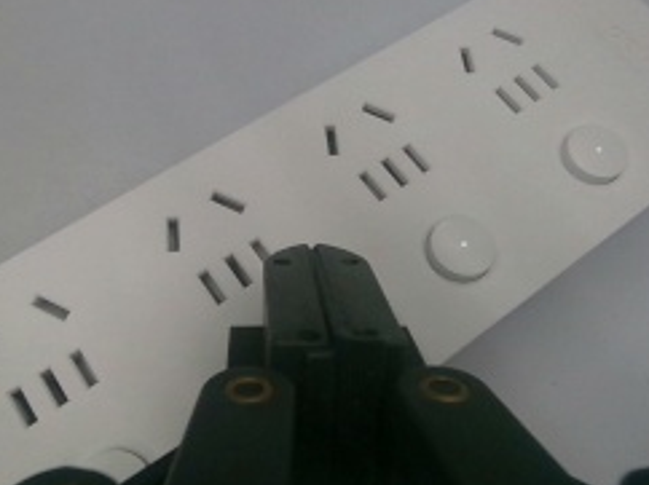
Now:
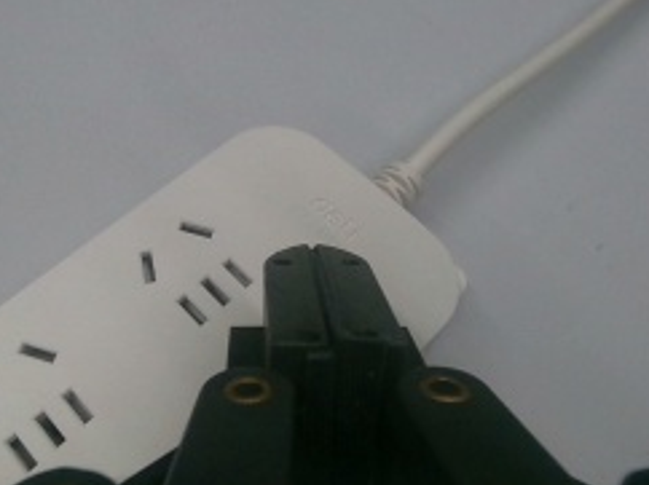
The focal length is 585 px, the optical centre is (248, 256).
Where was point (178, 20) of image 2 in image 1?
out of view
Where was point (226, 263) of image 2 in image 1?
[533, 68]
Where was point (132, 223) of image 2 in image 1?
[448, 24]
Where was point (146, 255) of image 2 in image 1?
[462, 51]
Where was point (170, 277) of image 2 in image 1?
[485, 71]
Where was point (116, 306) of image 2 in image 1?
[441, 88]
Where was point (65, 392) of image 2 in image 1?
[403, 147]
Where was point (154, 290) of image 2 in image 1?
[472, 80]
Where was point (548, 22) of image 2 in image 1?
out of view
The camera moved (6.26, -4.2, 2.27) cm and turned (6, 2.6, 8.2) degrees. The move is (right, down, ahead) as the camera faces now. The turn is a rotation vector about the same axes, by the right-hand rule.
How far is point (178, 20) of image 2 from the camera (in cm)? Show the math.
Same point in image 1: out of view, so can't triangulate
Depth by eye ≈ 20.8 cm
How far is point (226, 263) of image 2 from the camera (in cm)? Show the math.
Same point in image 1: (533, 68)
Lens distortion: small
Corrected for the turn = (533, 68) rotated by (-6, -2.6, -8.2) degrees = (469, 102)
Parallax in x = 469 - 226 = 243 px
Pixels from centre = 469 - 248 = 221 px
Depth = (focal length × move right - pixels from centre × move ahead) / parallax = (585 × 6.26 - 221 × 2.27) / 243 = (3662.1 - 501.67) / 243 = 3160.43 / 243 = 13.0 cm
